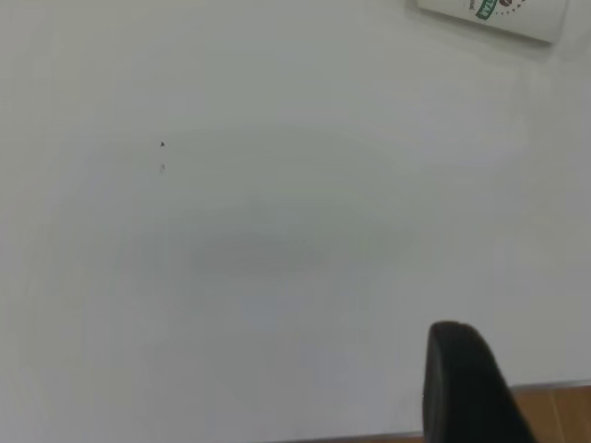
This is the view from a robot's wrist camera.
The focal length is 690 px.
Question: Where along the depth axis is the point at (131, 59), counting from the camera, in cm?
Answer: 59.2 cm.

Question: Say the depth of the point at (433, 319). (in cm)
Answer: 49.3 cm.

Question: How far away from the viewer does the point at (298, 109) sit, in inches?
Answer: 22.4 in.

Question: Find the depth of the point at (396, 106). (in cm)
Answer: 57.0 cm.

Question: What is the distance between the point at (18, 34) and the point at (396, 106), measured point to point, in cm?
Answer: 33.3 cm.

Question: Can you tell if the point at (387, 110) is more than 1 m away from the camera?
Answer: Nope.

